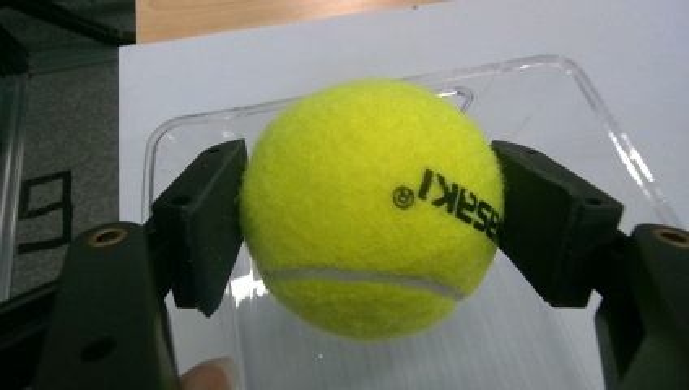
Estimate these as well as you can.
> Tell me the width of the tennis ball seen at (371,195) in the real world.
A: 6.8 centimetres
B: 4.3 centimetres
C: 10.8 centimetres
A
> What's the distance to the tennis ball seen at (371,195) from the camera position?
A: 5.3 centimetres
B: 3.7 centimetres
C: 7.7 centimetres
C
